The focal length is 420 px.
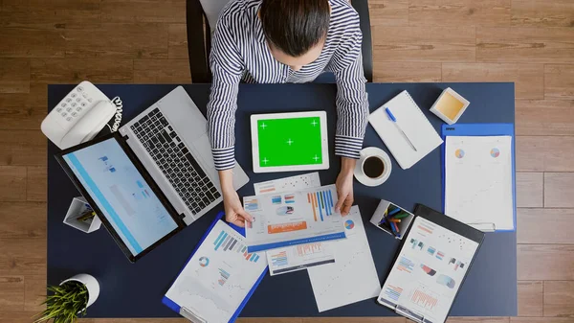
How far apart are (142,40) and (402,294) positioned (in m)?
1.63

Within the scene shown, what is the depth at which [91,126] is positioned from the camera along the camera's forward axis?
121cm

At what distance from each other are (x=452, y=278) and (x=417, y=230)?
6.8 inches

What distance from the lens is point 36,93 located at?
201 cm

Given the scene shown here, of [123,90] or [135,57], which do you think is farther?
[135,57]

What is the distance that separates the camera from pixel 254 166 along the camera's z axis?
1266 mm

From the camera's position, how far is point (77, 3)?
2.01 meters

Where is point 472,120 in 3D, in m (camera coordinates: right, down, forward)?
(0.57, -0.13, 1.28)

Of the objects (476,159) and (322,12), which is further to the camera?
(476,159)

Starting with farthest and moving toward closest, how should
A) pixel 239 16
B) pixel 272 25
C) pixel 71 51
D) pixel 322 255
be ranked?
pixel 71 51 → pixel 322 255 → pixel 239 16 → pixel 272 25

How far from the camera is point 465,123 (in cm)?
128

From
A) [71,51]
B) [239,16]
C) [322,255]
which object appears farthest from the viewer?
[71,51]

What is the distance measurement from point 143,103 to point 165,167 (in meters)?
0.21

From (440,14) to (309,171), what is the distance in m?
1.26

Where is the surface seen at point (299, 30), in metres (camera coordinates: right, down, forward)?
(0.03, -0.27, 0.86)

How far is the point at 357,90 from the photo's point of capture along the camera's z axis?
1.22 m

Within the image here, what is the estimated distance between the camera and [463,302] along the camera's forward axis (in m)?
1.26

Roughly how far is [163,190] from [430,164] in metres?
0.82

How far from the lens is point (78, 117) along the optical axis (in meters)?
1.23

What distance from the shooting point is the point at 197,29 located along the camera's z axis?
4.39 ft

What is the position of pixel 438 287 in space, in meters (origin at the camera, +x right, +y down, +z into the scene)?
(0.45, 0.38, 1.25)

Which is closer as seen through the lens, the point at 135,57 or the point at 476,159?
the point at 476,159

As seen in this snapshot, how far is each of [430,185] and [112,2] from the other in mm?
1708
